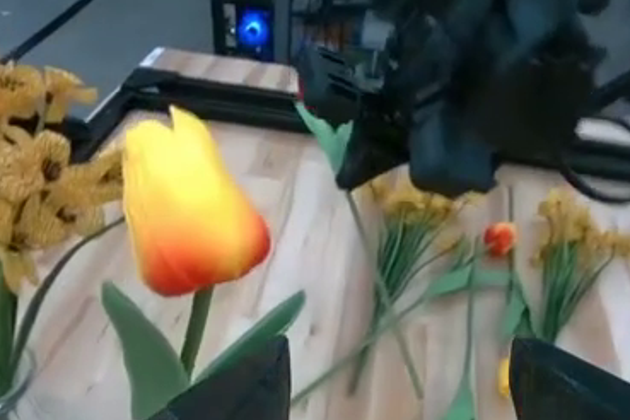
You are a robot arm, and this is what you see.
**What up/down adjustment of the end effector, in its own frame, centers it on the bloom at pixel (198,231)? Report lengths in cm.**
2.0 centimetres up

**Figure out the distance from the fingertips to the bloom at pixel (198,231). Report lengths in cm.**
Around 5.5 centimetres

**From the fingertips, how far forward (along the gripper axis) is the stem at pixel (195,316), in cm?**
Around 4.2 centimetres

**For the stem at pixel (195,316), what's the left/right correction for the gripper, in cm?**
5.3 centimetres to the left

